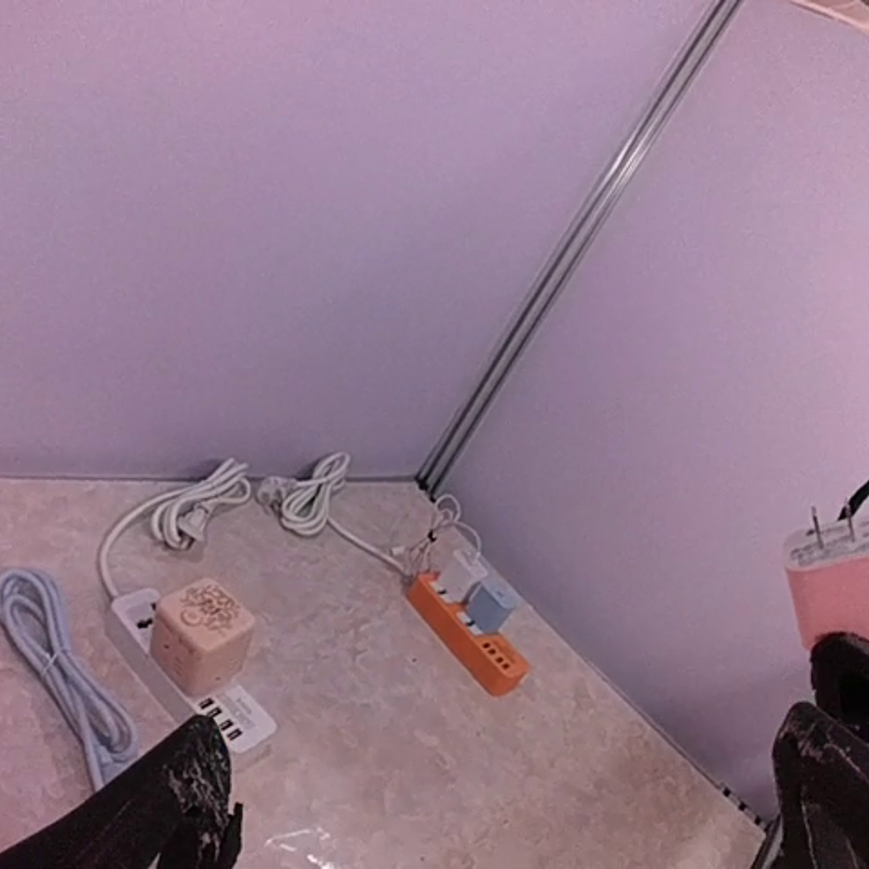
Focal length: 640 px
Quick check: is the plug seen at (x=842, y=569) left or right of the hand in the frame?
right

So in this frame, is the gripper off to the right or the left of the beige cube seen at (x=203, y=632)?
right

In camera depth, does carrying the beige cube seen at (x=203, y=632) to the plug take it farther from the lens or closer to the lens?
closer

